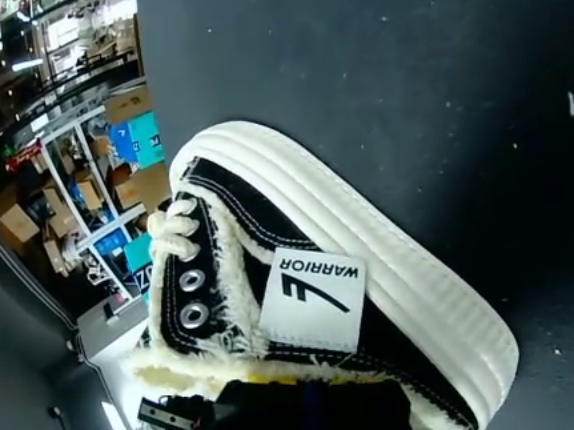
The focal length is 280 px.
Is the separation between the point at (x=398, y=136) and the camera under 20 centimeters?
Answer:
Yes
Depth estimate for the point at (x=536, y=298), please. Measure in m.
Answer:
Approximately 0.067 meters
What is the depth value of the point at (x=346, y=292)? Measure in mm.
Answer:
Approximately 93 millimeters
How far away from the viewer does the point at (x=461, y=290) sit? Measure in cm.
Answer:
Approximately 8.7 centimeters
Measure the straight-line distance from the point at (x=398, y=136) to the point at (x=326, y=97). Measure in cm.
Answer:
Approximately 3.8 centimeters
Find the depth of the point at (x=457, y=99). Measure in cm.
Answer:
Approximately 6.9 centimeters
